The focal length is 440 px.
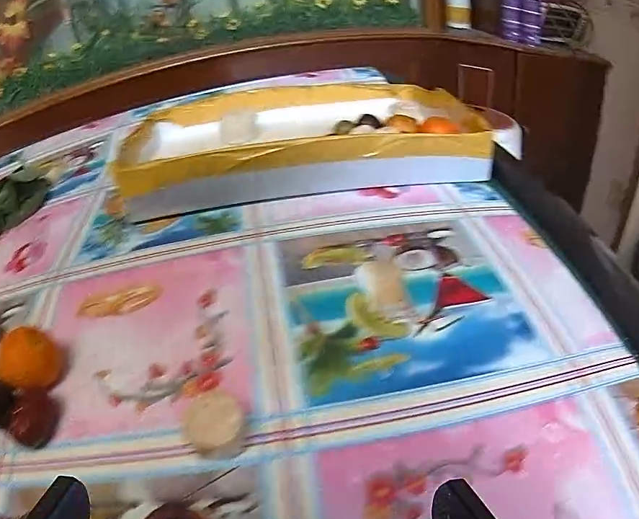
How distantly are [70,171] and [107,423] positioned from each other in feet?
1.25

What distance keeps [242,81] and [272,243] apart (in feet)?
3.48

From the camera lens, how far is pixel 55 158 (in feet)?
1.57

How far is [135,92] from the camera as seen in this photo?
1134mm

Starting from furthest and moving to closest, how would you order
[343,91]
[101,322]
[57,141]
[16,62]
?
[16,62], [57,141], [343,91], [101,322]

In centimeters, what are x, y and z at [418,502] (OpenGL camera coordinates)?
(4.0, -8.7, -14.3)

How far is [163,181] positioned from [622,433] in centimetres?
31.4

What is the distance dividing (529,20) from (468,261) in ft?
4.21

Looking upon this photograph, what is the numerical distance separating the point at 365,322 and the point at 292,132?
0.27 meters

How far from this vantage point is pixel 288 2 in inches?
46.80

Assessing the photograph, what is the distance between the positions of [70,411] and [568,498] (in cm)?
23.1

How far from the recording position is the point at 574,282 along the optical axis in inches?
9.42

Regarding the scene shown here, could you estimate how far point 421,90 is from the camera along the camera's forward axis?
44.6 cm

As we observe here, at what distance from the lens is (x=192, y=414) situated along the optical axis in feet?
0.53

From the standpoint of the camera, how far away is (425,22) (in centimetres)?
123.9

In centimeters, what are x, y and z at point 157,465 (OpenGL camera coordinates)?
(-6.7, -8.4, -16.0)

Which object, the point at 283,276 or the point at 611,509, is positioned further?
the point at 283,276

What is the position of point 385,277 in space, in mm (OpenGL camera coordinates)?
(37, -10, -248)

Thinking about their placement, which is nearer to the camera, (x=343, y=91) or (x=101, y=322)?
(x=101, y=322)

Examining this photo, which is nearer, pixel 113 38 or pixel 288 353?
pixel 288 353

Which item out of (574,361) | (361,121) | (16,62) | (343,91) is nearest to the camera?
(574,361)

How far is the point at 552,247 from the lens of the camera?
0.880 ft

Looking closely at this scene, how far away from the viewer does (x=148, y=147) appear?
1.348ft
